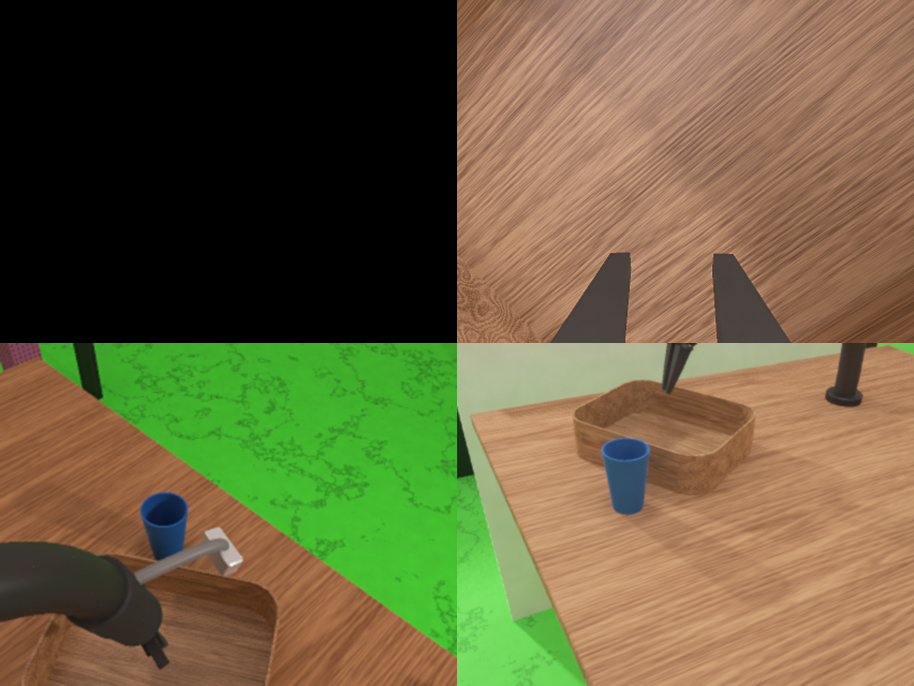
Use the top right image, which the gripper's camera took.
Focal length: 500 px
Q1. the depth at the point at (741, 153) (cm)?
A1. About 25.4 centimeters.

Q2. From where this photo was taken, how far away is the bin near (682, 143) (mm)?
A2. About 256 millimeters.

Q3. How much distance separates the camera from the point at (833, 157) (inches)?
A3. About 9.8 inches.

